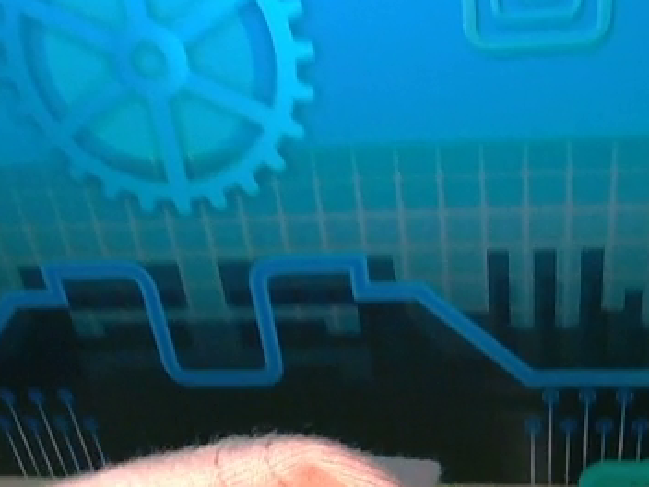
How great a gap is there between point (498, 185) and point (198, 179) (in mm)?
274

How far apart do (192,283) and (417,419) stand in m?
0.273

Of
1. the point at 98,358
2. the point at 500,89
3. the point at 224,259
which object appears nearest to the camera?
the point at 500,89

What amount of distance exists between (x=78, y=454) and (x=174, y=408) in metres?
0.154

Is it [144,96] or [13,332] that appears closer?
[144,96]

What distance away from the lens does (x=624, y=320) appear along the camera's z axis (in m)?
0.658

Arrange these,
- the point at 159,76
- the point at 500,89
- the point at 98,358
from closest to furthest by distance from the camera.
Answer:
the point at 500,89 → the point at 159,76 → the point at 98,358

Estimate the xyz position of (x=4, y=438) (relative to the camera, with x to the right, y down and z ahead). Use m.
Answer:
(-0.377, 0.231, 0.890)

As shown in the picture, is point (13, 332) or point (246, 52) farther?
point (13, 332)

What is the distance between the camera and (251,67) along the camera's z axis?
622 mm

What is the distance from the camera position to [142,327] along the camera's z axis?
2.537ft

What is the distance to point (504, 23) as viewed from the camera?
1.841 feet

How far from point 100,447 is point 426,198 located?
1.646 feet

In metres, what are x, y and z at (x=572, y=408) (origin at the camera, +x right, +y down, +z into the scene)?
(0.254, 0.169, 0.715)

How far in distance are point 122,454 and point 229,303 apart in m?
0.266

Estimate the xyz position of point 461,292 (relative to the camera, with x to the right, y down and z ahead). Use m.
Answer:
(0.131, 0.047, 0.680)

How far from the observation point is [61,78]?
661mm

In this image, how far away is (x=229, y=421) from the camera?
0.811m

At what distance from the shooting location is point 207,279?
2.396 feet

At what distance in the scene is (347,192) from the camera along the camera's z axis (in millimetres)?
656

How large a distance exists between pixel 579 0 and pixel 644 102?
0.099m

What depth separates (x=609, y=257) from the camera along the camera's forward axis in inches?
24.90

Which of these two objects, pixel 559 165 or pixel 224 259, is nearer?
pixel 559 165
